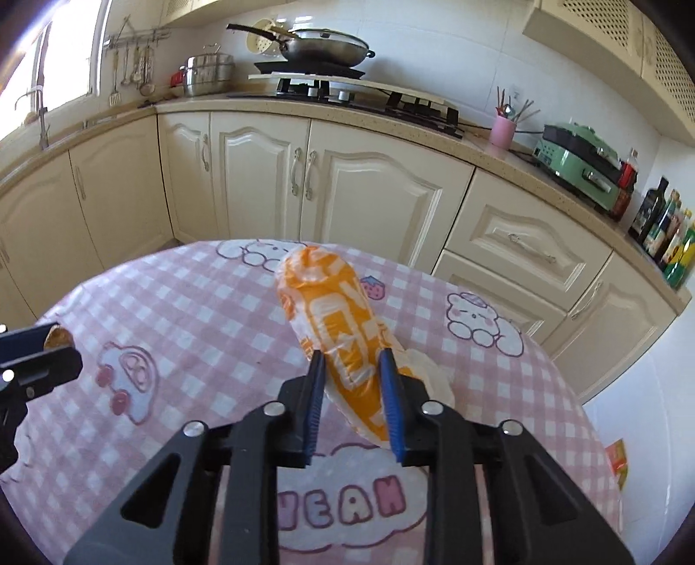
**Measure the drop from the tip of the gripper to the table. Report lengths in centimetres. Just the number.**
3.0

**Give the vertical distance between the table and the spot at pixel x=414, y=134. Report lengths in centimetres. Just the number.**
5.6

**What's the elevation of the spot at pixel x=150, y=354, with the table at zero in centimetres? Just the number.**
0.0

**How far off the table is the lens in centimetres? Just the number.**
14.6

